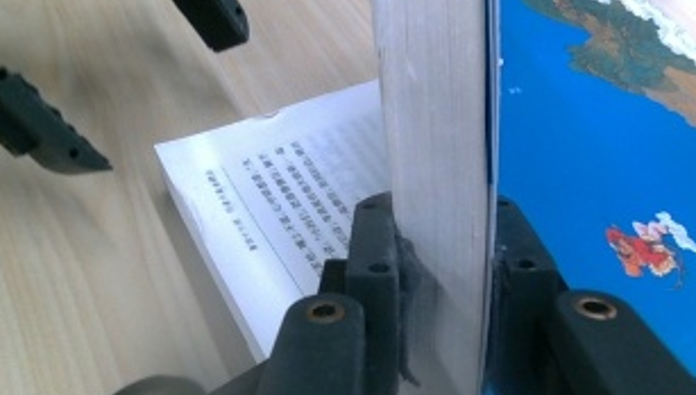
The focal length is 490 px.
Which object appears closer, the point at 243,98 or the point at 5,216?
the point at 5,216

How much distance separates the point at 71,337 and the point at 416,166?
0.142 m

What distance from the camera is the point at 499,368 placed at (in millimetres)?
80

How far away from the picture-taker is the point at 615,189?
21.0 cm

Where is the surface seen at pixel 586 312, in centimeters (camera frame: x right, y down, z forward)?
(3.4, 1.6, 6.7)

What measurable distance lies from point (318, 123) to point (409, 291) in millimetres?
124

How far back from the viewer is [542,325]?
7.5cm

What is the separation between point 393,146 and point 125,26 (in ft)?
0.714

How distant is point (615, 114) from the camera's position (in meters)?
0.236

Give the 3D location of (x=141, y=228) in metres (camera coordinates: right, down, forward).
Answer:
(-0.077, 0.012, 0.193)

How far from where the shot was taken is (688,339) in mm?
175

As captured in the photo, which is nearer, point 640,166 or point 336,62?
point 640,166

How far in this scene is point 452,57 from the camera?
3.04 inches

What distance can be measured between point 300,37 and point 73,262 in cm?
15.1

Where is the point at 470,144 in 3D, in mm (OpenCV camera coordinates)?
(20, -9, 79)

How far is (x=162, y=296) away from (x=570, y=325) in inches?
5.89

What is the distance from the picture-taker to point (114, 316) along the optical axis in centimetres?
17.4

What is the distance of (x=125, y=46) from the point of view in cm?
24.7

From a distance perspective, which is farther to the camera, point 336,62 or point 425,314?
point 336,62

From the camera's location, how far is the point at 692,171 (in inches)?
8.60

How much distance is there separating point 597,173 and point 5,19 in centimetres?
28.9

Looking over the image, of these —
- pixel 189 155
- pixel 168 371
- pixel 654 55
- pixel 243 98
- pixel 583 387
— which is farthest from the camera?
pixel 654 55

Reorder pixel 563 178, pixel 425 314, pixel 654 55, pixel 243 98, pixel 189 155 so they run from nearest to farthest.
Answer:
pixel 425 314, pixel 189 155, pixel 563 178, pixel 243 98, pixel 654 55
